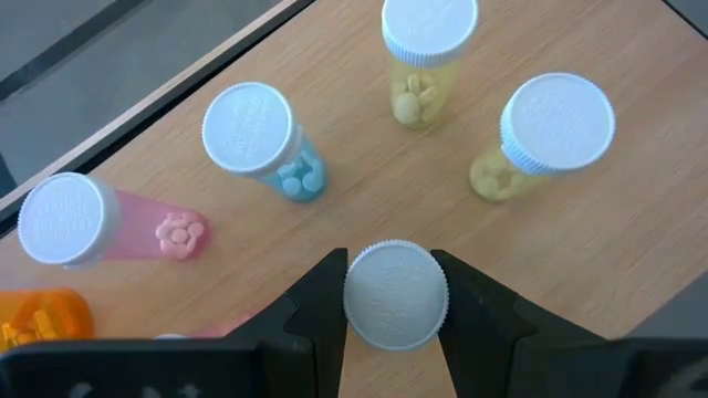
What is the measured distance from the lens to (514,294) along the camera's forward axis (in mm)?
76

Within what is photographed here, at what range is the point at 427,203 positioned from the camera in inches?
5.98

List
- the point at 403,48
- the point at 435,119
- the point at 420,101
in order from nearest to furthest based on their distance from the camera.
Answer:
the point at 403,48
the point at 420,101
the point at 435,119

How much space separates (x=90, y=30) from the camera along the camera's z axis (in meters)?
1.224

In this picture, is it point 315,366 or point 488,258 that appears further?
point 488,258

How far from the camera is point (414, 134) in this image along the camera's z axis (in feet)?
0.512

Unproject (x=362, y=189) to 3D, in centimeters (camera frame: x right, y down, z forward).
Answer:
(0.2, -0.6, 15.5)

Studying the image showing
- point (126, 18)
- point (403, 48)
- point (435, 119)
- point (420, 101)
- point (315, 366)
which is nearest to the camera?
point (315, 366)

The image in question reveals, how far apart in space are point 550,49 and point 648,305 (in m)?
0.114

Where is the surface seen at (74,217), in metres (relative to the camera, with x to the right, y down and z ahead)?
(-0.078, 0.004, 0.098)

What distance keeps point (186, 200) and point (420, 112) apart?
110 millimetres

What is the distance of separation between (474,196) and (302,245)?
76 mm

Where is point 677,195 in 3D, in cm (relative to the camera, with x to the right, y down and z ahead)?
(13.0, -0.3, 14.4)

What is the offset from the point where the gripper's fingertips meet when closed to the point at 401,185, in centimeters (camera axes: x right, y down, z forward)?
(0.9, -2.7, 4.4)

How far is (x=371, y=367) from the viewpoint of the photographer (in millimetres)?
150

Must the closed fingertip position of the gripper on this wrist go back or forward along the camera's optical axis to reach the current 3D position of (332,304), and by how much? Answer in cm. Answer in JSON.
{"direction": "back", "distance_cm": 3.6}

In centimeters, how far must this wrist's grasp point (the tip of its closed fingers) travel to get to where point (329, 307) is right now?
4.2

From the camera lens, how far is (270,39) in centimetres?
16.9

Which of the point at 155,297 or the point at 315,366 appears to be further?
the point at 155,297

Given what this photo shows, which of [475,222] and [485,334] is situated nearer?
[485,334]

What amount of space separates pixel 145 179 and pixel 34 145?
140.7 cm

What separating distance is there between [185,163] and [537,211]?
0.156 meters

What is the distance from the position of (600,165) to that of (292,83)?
138mm

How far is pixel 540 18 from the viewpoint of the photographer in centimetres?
15.8

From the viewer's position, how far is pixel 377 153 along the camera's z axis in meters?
0.156

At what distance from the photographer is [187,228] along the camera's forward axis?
0.500 feet

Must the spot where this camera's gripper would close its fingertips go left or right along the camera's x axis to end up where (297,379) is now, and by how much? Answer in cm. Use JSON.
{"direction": "left", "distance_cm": 1.8}
